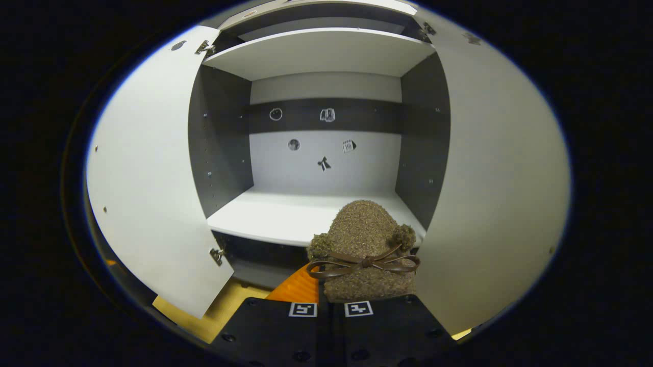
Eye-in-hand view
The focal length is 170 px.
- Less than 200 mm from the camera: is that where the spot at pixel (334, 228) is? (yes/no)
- yes
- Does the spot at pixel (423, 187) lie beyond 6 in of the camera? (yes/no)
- yes
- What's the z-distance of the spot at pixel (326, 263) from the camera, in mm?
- I'd estimate 114 mm.
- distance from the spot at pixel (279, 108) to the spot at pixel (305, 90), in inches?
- I'd say 4.1 in.
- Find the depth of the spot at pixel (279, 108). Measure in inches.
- Approximately 17.2 in.
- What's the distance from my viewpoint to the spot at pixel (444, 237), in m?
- Somewhere near 0.191 m.
